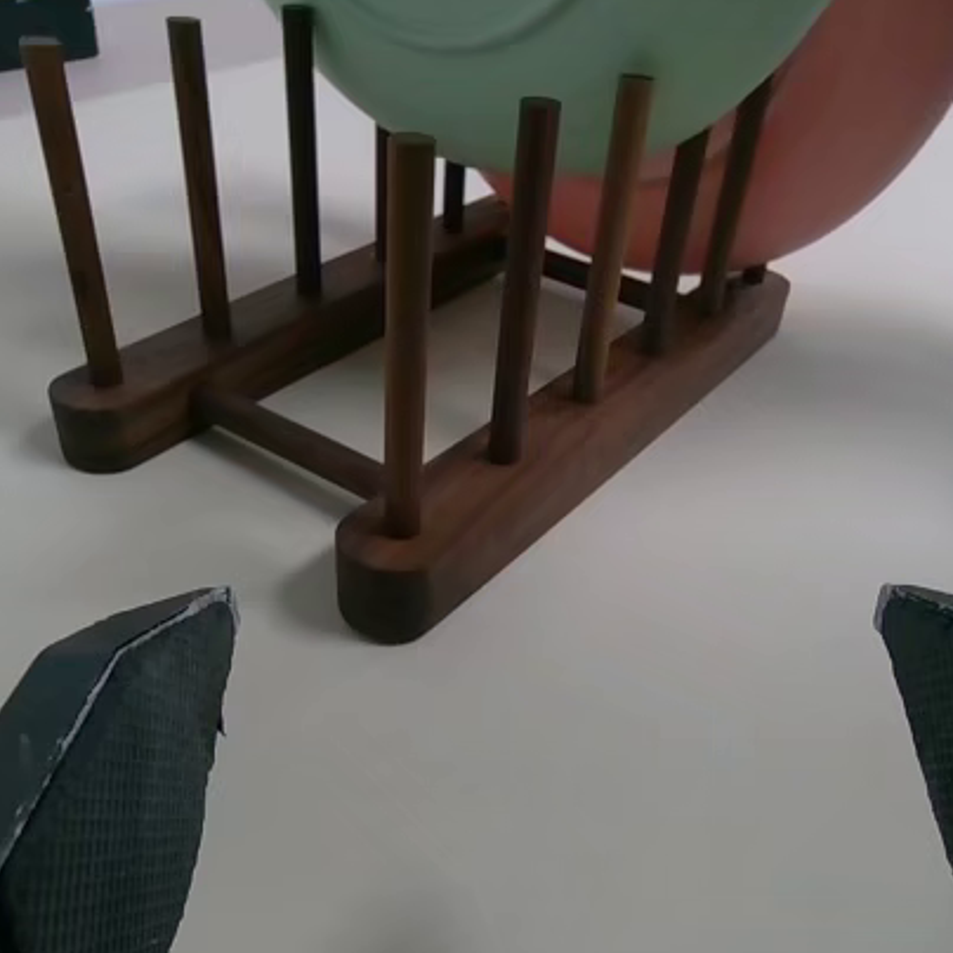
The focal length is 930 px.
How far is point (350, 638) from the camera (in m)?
0.176
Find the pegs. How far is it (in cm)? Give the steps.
Position in the image: (531, 277)
Endpoints: (506, 462), (541, 98)
Size in the image = sqrt((541 - 506)^2 + (462 - 98)^2) = 366 px
Real size ≈ 7.1 cm
Depth = focal length * real size / size in the image = 930 * 7.1 / 366 = 18.0 cm
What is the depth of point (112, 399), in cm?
20.5
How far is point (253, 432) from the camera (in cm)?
21.4
